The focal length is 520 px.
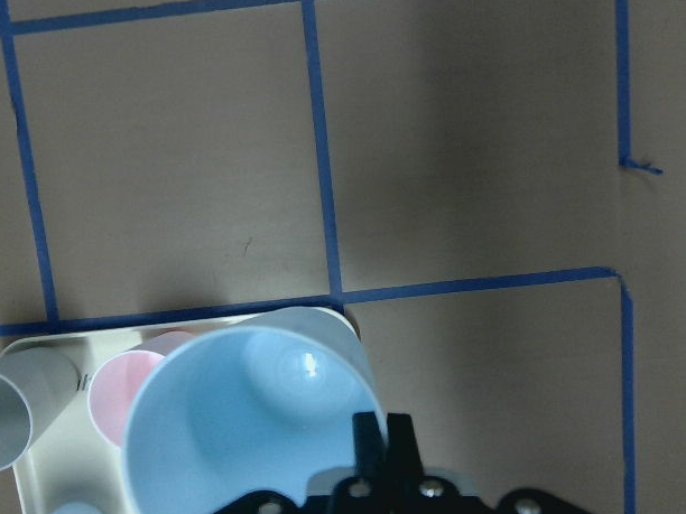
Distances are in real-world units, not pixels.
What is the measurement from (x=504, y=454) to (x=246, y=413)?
320 mm

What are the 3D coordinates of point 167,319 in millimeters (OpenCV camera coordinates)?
(-148, 53, 439)

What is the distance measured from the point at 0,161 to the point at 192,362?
0.350 meters

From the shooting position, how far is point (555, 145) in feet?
1.358

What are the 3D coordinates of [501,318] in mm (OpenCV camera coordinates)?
(133, 52, 434)

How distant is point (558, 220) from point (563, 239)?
0.053ft

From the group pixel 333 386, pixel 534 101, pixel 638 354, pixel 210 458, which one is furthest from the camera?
pixel 638 354

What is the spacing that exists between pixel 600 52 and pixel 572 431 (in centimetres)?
31.5

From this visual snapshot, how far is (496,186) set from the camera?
41.9cm

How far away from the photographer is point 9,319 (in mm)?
442

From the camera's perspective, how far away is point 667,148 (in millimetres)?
412

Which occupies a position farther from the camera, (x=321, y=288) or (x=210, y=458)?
(x=321, y=288)

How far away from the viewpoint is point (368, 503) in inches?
4.25

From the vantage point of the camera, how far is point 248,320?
17.4cm

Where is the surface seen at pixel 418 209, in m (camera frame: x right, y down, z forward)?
(0.062, -0.038, 0.423)

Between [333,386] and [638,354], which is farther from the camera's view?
[638,354]

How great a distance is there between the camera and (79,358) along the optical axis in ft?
1.454

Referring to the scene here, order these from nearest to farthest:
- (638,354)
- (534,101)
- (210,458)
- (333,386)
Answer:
(210,458)
(333,386)
(534,101)
(638,354)

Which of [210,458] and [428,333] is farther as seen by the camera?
[428,333]

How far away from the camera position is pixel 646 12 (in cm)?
39.8

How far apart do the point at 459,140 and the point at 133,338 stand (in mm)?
315

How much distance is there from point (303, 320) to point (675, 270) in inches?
14.81

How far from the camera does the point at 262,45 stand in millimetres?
408
